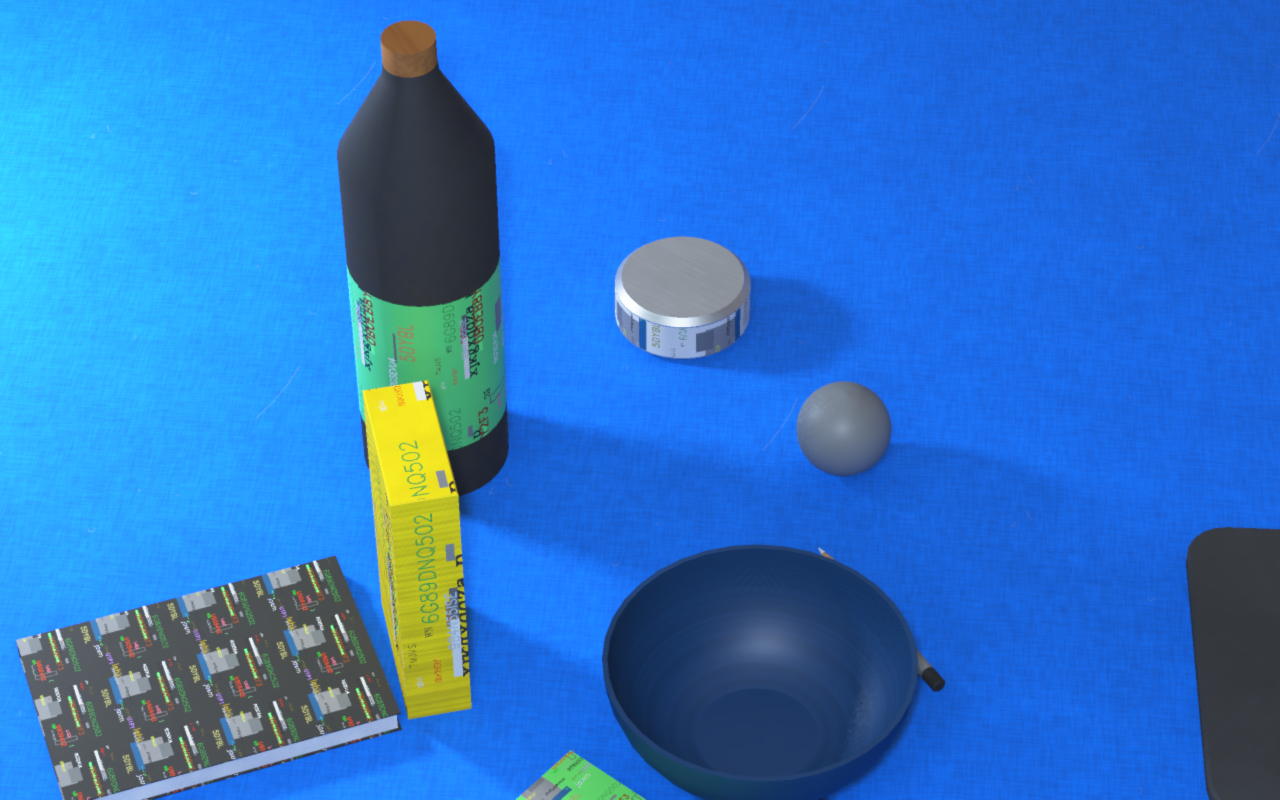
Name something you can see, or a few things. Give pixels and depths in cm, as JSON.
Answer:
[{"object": "book", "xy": [208, 685], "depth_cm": 176.2}, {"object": "box", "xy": [418, 548], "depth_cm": 167.0}]

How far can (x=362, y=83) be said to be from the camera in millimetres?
2178

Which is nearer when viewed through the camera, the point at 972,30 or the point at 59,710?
the point at 59,710

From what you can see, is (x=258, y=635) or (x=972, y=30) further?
(x=972, y=30)

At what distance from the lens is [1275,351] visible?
197.8 centimetres

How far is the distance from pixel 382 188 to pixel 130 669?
0.306 meters

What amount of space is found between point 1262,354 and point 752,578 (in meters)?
0.404

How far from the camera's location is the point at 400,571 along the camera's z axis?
5.509 feet

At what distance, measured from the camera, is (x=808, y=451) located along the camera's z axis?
187.6cm

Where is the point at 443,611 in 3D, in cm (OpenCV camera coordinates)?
(-10.6, 11.4, 170.8)

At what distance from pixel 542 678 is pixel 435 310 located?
0.216m

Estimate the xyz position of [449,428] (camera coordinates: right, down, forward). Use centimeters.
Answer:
(-11.1, 1.7, 184.8)

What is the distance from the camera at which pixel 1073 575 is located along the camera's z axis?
6.036 ft

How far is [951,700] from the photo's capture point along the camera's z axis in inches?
69.72

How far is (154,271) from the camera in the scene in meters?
2.037

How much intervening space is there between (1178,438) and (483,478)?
0.423 metres

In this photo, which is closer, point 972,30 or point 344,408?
point 344,408

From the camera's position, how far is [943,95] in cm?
216.6
